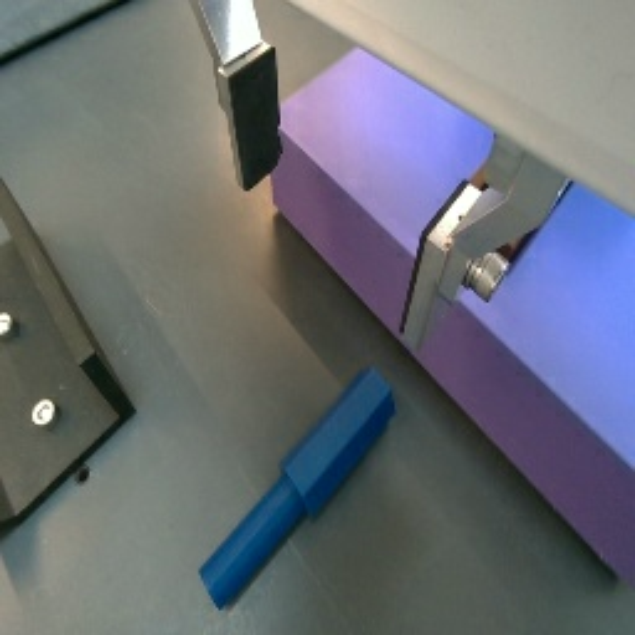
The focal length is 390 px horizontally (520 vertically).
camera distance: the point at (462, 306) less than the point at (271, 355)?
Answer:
yes
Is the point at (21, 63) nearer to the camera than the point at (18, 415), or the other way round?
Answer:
point at (18, 415)
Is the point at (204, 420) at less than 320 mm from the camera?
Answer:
yes
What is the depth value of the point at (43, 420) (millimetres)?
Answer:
177
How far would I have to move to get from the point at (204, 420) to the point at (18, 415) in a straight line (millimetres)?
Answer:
88
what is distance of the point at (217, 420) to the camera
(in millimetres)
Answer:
192
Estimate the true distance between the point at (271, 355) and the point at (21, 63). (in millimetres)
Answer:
286
